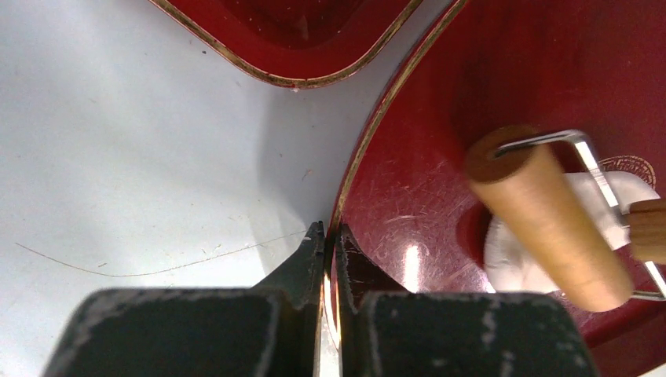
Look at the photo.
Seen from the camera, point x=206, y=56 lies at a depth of 11.2cm.
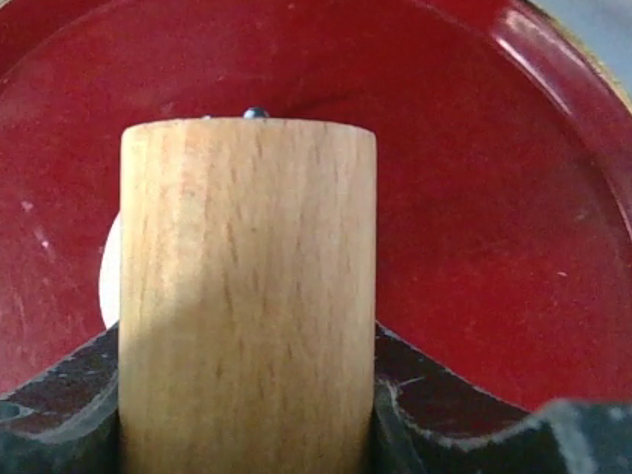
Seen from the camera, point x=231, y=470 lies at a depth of 7.6cm.
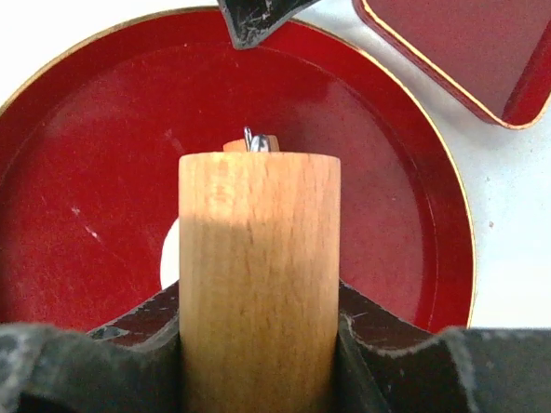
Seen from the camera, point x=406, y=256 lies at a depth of 27.5cm.
